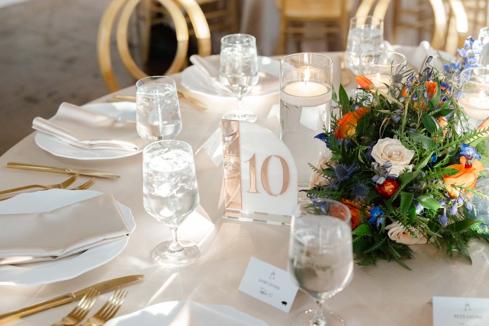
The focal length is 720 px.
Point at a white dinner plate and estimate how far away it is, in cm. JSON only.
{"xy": [88, 153], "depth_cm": 139.1}
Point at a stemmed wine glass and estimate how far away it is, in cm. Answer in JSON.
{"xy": [171, 196], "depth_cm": 107.5}
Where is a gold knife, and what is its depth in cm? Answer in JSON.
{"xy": [61, 169], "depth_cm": 134.9}
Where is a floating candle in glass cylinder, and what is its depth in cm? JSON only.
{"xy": [304, 108], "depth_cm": 123.1}
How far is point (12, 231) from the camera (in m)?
1.13
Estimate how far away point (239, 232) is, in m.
1.19
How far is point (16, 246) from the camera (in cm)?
109.9
